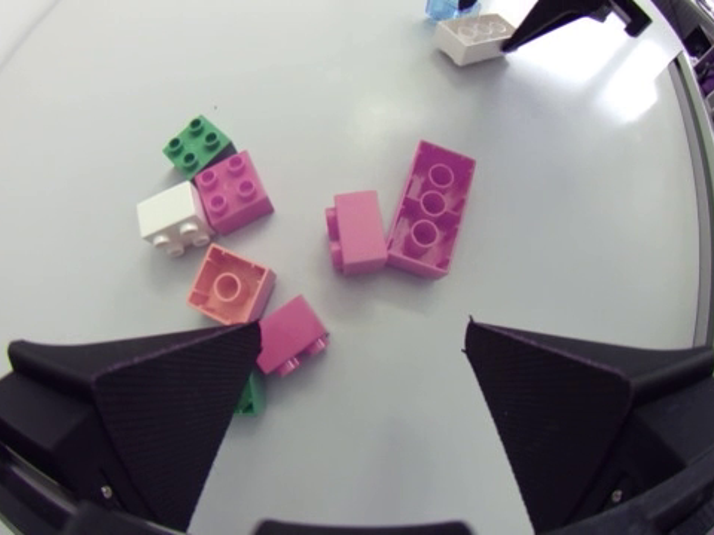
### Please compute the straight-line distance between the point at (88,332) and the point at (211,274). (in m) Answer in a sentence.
From the point at (88,332) to the point at (211,274) it is 0.103 m.

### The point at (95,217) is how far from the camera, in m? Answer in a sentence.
The distance between the lens and the point at (95,217) is 0.170 m.

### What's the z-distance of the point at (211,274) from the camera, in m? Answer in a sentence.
The camera is separated from the point at (211,274) by 0.150 m.

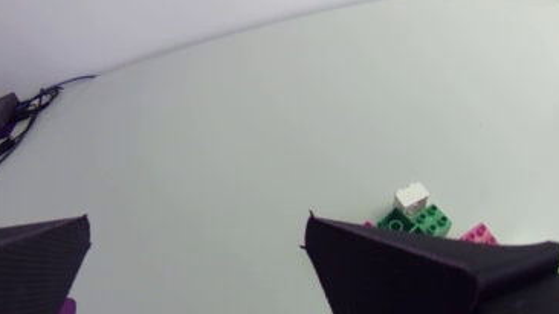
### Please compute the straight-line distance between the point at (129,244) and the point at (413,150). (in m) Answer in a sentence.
From the point at (129,244) to the point at (413,150) it is 0.353 m.

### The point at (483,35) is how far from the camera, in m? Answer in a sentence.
The distance between the lens and the point at (483,35) is 0.577 m.

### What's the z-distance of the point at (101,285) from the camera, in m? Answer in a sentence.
The camera is separated from the point at (101,285) by 0.321 m.

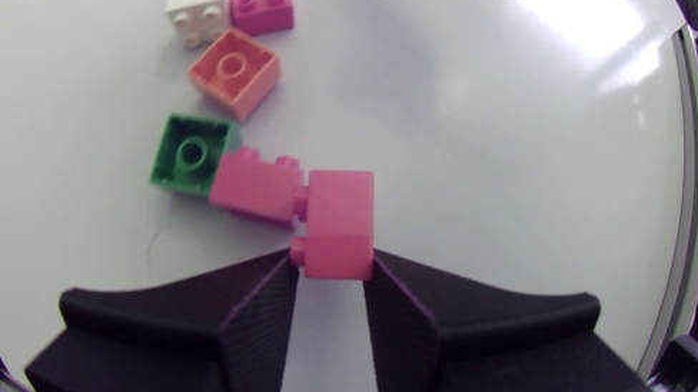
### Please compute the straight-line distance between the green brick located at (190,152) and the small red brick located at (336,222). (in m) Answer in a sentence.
From the green brick located at (190,152) to the small red brick located at (336,222) it is 0.069 m.

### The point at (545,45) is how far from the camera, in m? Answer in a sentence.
The distance between the lens and the point at (545,45) is 0.181 m.

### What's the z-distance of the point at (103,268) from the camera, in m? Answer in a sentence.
The camera is separated from the point at (103,268) by 0.125 m.

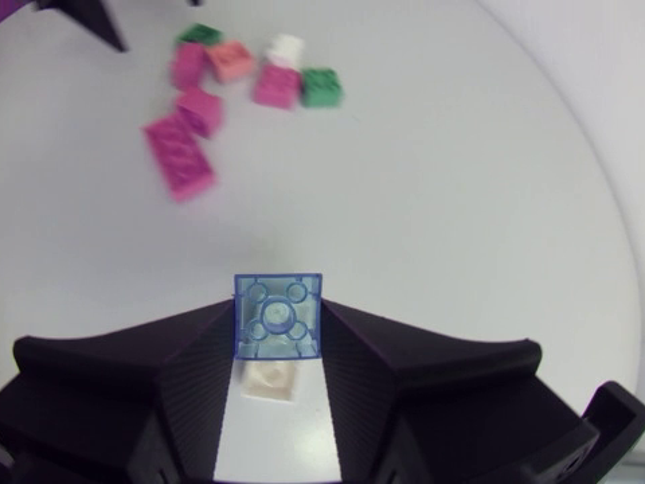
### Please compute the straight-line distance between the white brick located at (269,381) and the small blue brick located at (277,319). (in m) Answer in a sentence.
From the white brick located at (269,381) to the small blue brick located at (277,319) it is 0.079 m.

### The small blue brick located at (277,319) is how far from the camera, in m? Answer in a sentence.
The distance between the lens and the small blue brick located at (277,319) is 0.108 m.

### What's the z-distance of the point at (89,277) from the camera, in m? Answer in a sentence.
The camera is separated from the point at (89,277) by 0.168 m.

